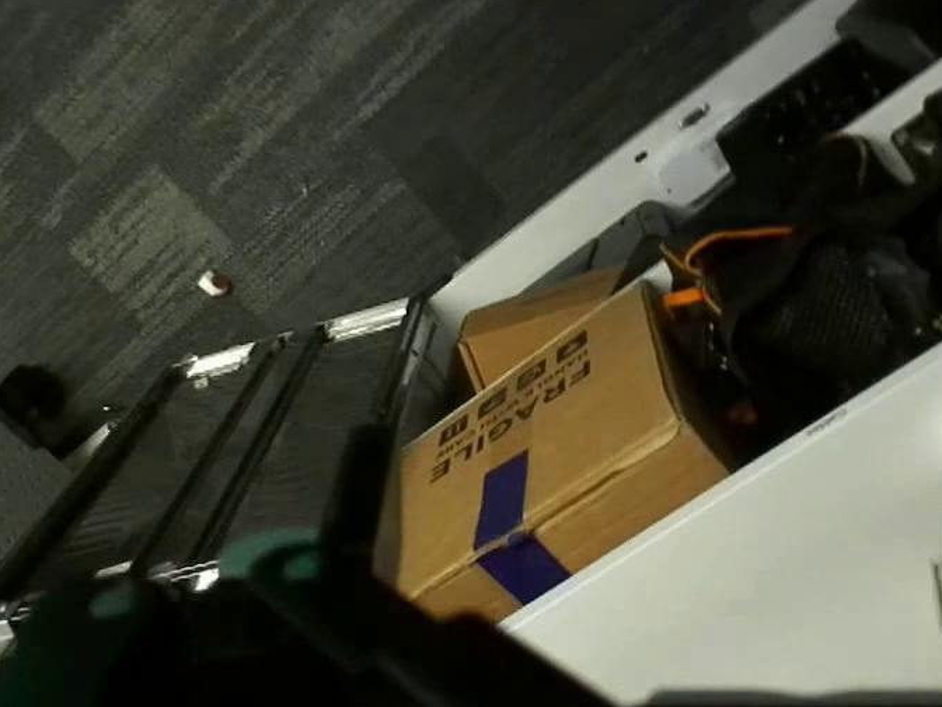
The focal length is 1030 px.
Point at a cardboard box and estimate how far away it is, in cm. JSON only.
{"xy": [505, 331], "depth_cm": 116.3}
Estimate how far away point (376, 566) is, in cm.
12.5
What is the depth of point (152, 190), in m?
1.70
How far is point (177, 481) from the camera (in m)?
1.20
